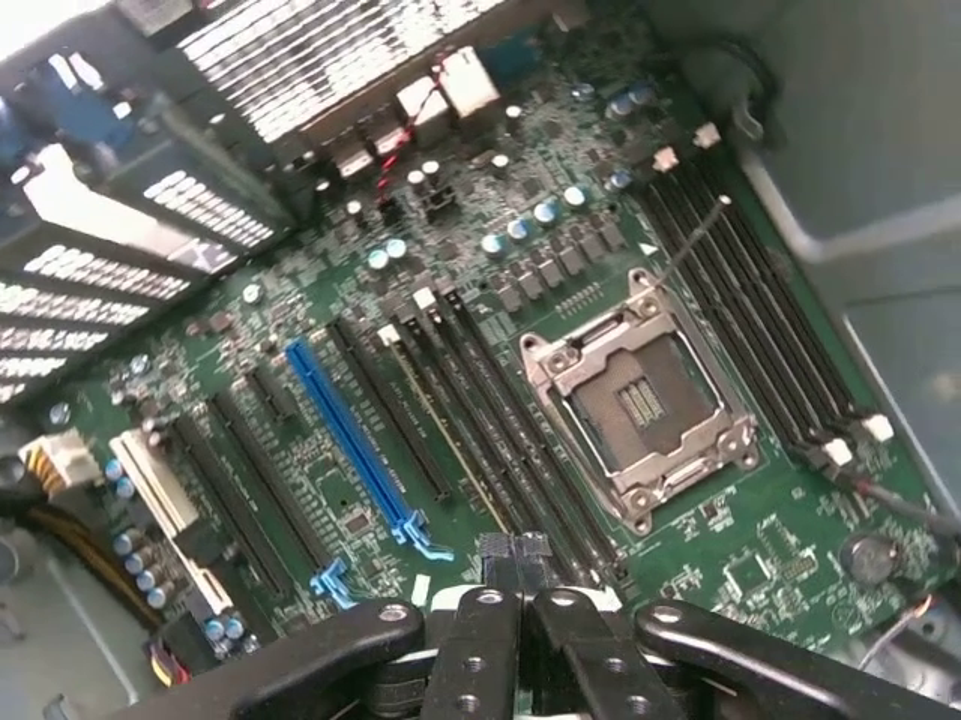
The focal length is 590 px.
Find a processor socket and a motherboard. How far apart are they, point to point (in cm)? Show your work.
Processor socket: pixel (635, 389), depth: about 26.0 cm
Motherboard: pixel (548, 326), depth: about 26.1 cm
Offset across the image: about 4.7 cm
Depth offset = 26.1 - 26.0 = 0.1 cm
Total distance = sqrt(offset across the image^2 + depth offset^2) = sqrt(4.7^2 + 0.1^2) = 4.7 cm
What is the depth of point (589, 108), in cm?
26.0
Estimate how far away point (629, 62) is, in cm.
26.1
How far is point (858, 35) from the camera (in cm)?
17.6
